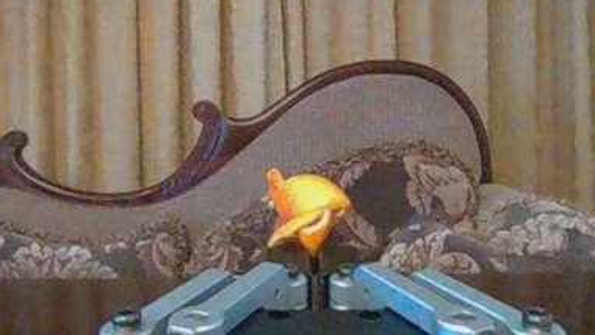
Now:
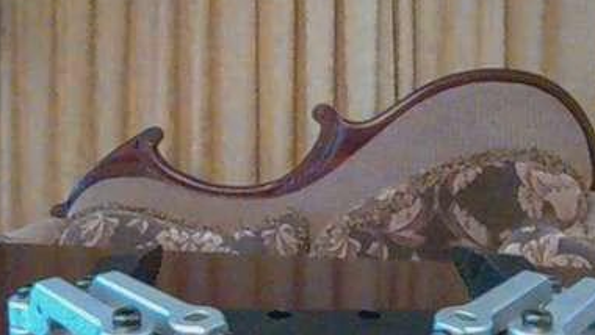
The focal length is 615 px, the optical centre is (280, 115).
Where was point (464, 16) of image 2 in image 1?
[354, 8]
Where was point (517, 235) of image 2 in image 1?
[404, 234]
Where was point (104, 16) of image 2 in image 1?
out of view
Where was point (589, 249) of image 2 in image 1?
[476, 246]
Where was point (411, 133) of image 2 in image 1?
[297, 130]
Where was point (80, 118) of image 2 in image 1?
out of view
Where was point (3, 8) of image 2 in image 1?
out of view
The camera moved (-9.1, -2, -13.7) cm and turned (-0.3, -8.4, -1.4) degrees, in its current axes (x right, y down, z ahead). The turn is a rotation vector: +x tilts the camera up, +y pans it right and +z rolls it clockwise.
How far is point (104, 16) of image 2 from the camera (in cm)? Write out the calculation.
Same point in image 1: out of view, so can't triangulate
Depth ≈ 258.1 cm
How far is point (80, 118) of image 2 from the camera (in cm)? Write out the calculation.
Same point in image 1: out of view, so can't triangulate
Depth ≈ 261.7 cm
